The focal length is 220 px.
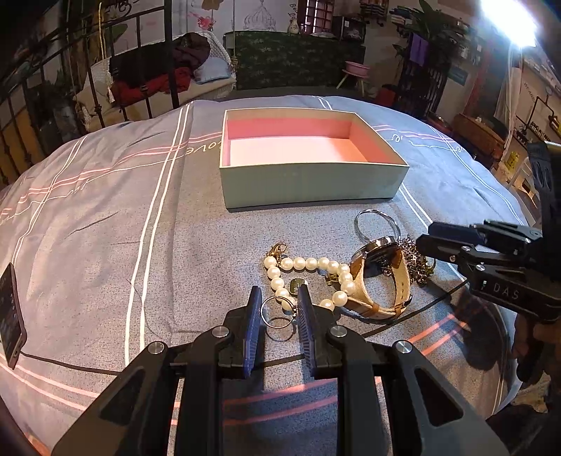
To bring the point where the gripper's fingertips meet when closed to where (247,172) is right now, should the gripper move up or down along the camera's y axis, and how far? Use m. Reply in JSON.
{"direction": "up", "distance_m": 0.090}

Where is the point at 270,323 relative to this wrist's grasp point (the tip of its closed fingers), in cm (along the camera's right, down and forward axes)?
(-0.6, 2.4, 0.7)

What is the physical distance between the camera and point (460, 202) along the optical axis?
0.248 metres

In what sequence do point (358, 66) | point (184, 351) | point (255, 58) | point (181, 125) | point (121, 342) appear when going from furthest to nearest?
point (358, 66)
point (255, 58)
point (181, 125)
point (121, 342)
point (184, 351)

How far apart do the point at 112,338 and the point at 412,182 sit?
0.389 m

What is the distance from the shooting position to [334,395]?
0.345ft

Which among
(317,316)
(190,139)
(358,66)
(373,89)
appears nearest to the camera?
(317,316)

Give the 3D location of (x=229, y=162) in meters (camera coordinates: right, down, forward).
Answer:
(-0.061, -0.088, 0.241)

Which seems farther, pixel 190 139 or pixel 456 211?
pixel 190 139

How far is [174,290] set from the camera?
0.498 ft

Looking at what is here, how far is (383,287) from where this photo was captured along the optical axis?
0.161 meters

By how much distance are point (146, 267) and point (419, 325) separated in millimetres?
237

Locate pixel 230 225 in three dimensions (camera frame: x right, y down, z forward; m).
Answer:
(-0.046, -0.010, 0.194)

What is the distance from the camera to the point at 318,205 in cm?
21.8

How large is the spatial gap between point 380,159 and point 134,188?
33.0 cm

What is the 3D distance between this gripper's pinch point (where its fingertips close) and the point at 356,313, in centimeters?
6.3

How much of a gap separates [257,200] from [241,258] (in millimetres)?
63

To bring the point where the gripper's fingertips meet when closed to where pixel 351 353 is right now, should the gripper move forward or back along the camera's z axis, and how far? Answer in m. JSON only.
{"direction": "back", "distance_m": 0.066}

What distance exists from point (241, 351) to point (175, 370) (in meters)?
0.026

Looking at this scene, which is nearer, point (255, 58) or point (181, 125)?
point (181, 125)

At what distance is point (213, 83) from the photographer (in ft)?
3.641

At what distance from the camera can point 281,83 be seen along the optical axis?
2.112 metres

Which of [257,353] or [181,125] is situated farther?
[181,125]

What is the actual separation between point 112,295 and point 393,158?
0.329m

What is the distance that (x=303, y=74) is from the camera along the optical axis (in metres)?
2.107

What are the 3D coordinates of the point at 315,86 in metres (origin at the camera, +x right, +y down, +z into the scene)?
(0.454, -1.964, 2.290)

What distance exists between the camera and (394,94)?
1481 mm
